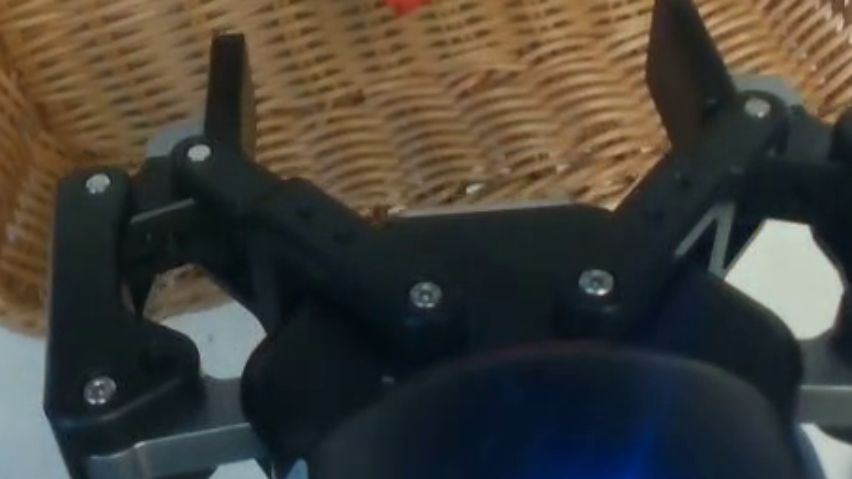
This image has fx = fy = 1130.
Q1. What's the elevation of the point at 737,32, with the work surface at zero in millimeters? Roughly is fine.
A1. 25 millimetres

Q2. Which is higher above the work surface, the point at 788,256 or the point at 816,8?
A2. the point at 816,8

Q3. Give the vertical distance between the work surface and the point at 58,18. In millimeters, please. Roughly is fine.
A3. 16 millimetres

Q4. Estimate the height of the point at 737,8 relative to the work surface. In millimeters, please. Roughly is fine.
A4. 18 millimetres

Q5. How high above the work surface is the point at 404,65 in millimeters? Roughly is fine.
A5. 15 millimetres

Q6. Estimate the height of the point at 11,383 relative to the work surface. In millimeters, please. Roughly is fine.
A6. 0 millimetres

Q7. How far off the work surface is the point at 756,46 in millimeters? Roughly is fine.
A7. 32 millimetres

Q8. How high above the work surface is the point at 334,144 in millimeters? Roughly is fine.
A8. 28 millimetres

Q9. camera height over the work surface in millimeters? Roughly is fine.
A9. 345 millimetres

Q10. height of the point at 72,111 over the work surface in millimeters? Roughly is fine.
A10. 17 millimetres

